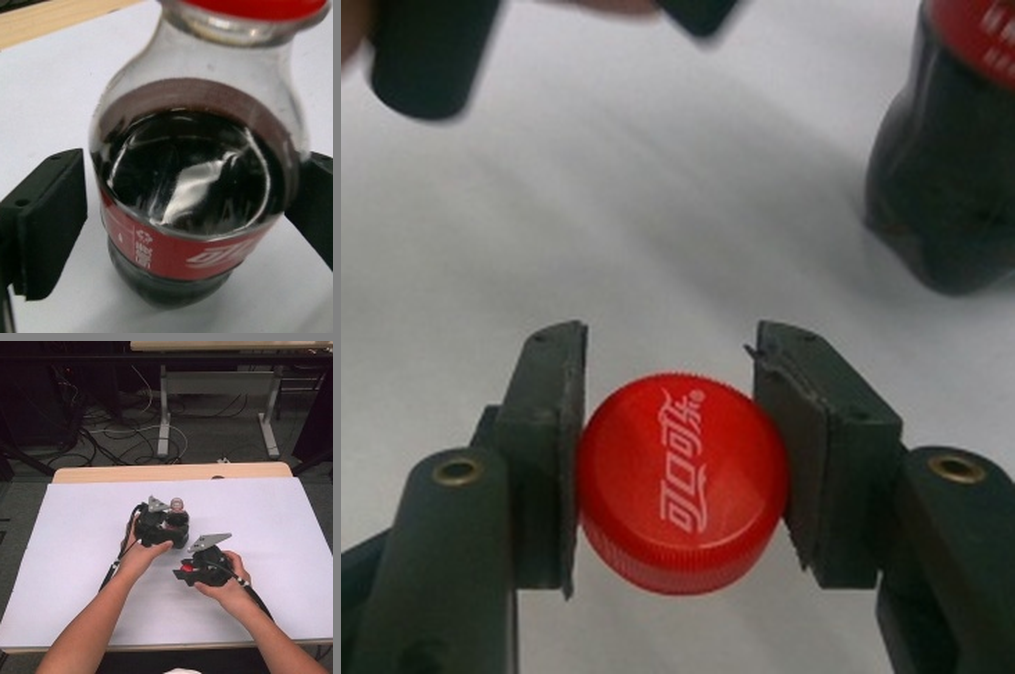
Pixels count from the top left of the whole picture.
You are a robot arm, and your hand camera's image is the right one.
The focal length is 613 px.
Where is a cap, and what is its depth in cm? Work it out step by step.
Pixel: (685, 481)
Edge pixels: (682, 374), (682, 594)
Size in the image = 594 - 374 = 220 px
Actual size ≈ 3.0 cm
Distance from the camera = focal length * actual size / size in the image = 613 * 3.0 / 220 = 8.4 cm
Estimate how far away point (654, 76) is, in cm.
22.2
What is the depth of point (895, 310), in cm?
16.4
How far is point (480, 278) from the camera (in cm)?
18.6
